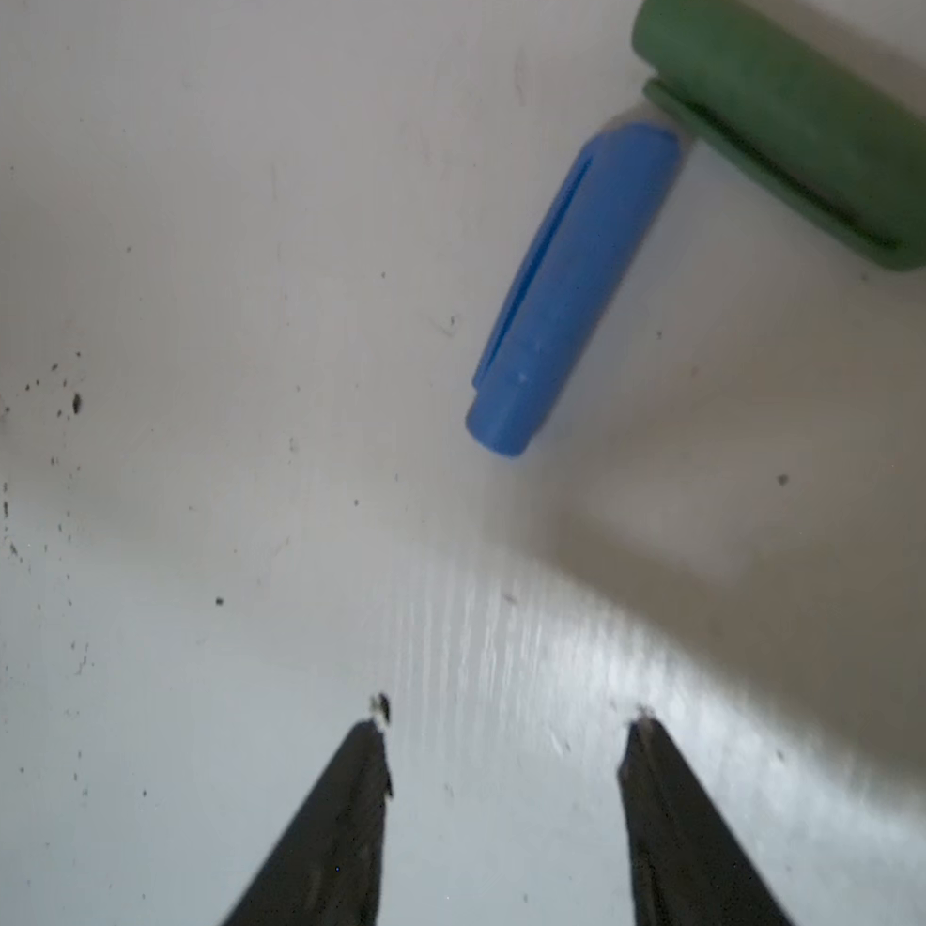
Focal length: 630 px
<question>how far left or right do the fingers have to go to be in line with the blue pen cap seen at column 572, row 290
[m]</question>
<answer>0.013 meters to the right</answer>
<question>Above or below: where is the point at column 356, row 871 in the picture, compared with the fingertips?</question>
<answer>below</answer>
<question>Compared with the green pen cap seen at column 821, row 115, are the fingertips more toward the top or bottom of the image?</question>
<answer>bottom</answer>
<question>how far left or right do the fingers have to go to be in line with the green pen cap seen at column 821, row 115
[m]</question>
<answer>0.045 meters to the right</answer>
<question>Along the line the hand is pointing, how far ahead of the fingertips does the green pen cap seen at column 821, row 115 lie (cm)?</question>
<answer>3.1 centimeters</answer>
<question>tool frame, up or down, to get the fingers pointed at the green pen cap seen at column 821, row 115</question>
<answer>up</answer>
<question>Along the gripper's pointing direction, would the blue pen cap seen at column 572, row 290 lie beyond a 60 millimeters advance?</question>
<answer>no</answer>
